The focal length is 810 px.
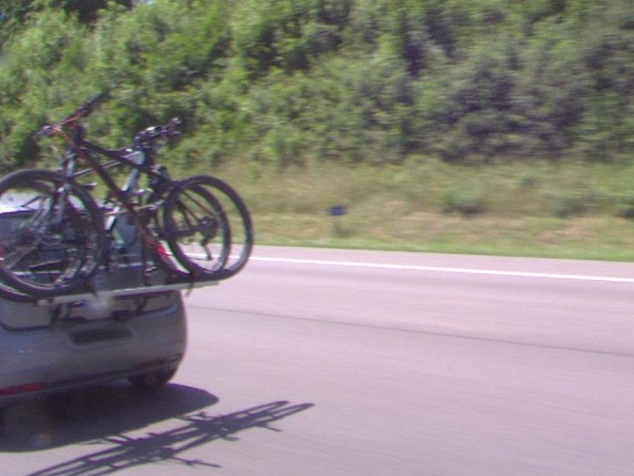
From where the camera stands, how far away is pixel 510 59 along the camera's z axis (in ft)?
81.6

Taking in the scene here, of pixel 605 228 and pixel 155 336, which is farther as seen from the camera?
pixel 605 228

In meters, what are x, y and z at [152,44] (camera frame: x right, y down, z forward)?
(-6.88, -8.04, 37.18)

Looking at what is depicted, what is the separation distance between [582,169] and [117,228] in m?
18.6

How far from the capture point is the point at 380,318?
32.5ft

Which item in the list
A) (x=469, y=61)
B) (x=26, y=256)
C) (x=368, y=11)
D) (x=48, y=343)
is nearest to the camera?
(x=48, y=343)

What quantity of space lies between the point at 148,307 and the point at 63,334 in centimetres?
68

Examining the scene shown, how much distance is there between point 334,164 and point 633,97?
1089 cm

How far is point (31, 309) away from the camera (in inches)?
191

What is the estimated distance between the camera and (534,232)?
20055mm

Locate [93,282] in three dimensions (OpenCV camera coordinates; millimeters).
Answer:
(-1147, 221, 4763)

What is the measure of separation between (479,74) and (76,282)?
889 inches

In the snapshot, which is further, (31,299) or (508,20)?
(508,20)

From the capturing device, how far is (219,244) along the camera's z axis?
16.1 ft

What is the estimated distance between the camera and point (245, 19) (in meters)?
38.1

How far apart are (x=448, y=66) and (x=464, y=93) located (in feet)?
6.96

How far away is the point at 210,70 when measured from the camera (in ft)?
128

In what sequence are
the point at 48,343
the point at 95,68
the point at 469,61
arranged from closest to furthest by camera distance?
the point at 48,343, the point at 469,61, the point at 95,68

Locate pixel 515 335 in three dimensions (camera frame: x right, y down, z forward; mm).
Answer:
(2070, 993, 8433)

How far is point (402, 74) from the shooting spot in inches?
1093

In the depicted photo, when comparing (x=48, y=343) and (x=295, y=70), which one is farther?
(x=295, y=70)

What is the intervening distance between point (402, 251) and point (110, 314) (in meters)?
15.9

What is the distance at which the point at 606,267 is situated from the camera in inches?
594
